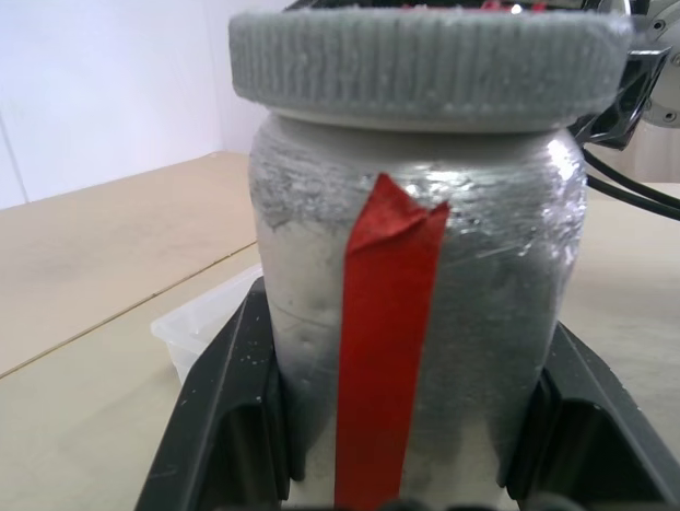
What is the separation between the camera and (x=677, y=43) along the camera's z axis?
8.07 inches

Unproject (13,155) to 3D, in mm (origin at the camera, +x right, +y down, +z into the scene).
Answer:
(-420, -128, 545)

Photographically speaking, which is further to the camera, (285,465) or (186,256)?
(186,256)

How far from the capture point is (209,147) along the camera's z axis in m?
0.825

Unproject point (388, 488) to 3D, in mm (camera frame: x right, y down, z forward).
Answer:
(7, 35, 64)

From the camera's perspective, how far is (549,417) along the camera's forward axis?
61mm

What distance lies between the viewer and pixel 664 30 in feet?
0.653

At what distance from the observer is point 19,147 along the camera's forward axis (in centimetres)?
55.0

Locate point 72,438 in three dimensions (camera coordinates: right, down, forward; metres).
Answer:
(-0.124, 0.085, 0.197)

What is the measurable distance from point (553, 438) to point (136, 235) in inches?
18.10

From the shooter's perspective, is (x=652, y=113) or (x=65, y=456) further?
(x=652, y=113)

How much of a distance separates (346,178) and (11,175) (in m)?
0.655

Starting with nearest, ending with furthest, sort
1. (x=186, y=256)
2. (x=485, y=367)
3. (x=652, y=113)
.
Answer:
(x=485, y=367) < (x=652, y=113) < (x=186, y=256)

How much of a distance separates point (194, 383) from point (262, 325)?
1.4 cm

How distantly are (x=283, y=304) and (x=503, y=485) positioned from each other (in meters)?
0.047

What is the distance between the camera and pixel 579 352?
0.067 m

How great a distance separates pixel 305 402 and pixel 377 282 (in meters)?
0.021

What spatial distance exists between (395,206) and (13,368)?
283 millimetres

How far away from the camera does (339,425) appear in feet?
0.194

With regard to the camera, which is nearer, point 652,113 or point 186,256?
point 652,113

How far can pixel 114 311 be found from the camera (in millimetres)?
305

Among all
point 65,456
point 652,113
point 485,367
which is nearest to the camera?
point 485,367

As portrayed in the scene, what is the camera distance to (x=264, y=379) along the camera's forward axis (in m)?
0.060
